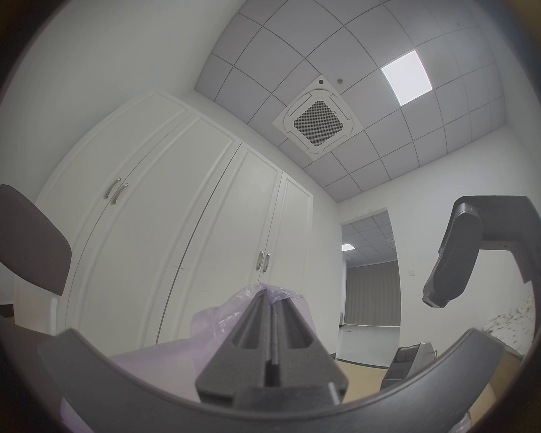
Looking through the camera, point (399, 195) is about 1.92 m away.
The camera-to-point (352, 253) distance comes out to 5.28 m.
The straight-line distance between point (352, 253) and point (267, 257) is 5.68 m.
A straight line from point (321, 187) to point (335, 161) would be 0.67 m long.
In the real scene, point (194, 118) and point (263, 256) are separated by 0.98 m, point to point.
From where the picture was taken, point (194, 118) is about 0.78 m away.
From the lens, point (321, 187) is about 2.77 m away.
